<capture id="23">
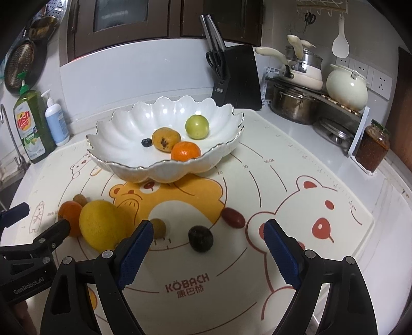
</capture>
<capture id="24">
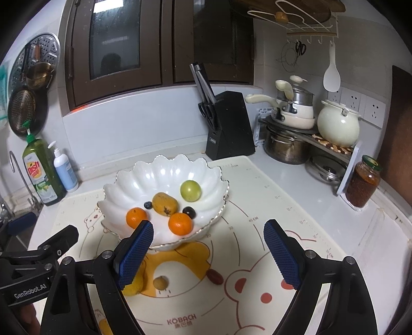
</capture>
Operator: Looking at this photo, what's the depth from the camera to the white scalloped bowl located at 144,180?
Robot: 0.406 m.
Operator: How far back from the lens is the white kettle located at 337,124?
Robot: 0.335 m.
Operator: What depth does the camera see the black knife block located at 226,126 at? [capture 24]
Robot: 0.473 m.
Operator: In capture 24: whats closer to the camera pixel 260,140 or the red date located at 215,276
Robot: The red date located at 215,276.
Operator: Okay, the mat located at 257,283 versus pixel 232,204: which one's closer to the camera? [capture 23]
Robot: The mat located at 257,283.
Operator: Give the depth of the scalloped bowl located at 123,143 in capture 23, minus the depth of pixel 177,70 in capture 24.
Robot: -0.181 m.
